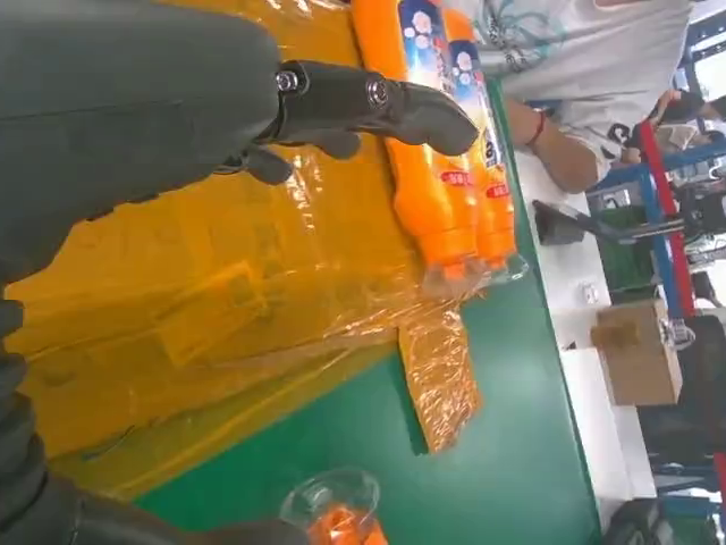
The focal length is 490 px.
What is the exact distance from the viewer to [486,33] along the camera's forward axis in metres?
0.886

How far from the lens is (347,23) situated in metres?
0.470

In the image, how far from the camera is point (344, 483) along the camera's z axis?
1.088 ft

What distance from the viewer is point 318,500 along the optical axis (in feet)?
0.990

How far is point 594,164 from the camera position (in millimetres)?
950

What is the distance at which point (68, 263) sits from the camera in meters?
0.215

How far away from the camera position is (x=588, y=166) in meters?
0.954

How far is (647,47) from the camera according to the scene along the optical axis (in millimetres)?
847

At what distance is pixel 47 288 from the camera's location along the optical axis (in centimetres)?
20.5
